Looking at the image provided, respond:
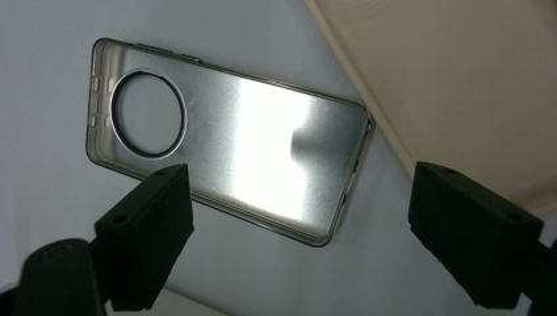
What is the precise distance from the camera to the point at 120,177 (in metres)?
0.200

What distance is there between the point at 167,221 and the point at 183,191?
12mm

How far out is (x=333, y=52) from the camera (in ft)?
0.462

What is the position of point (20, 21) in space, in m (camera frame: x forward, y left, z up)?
(0.206, 0.186, 0.099)

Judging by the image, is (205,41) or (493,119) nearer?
(493,119)

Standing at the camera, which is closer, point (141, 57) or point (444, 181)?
point (444, 181)

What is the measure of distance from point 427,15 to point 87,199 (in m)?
0.248

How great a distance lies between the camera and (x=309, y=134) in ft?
0.498

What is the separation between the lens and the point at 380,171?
0.143 meters

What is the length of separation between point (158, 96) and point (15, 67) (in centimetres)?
13.4

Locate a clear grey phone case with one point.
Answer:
[230,138]

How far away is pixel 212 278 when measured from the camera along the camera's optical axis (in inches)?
7.43

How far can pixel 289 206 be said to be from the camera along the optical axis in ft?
0.532

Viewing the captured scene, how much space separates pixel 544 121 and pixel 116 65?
23.2cm

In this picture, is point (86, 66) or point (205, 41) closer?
point (205, 41)

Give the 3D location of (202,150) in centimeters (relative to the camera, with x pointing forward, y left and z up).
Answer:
(17.4, 4.5, 0.4)

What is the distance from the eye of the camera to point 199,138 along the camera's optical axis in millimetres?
174

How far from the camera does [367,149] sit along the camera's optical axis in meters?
0.143
